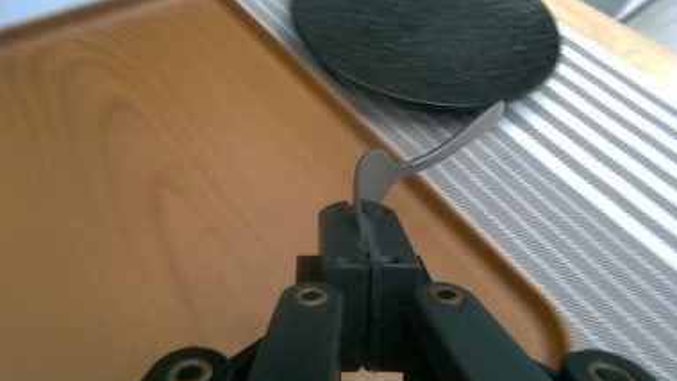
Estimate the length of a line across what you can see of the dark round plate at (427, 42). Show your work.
Actual span ~ 18.7 cm
Edges: (313, 52), (558, 52)
Span in the image = 558 - 313 = 245 px
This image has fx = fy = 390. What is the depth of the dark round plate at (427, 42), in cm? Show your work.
Depth = focal length * actual span / span in the image = 390 * 18.7 / 245 = 29.8 cm
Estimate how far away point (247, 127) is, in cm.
24.6
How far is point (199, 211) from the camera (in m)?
0.213
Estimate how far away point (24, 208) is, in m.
0.206
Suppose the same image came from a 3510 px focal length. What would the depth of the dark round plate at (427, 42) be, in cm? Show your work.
Depth = focal length * actual span / span in the image = 3510 * 18.7 / 245 = 267.9 cm
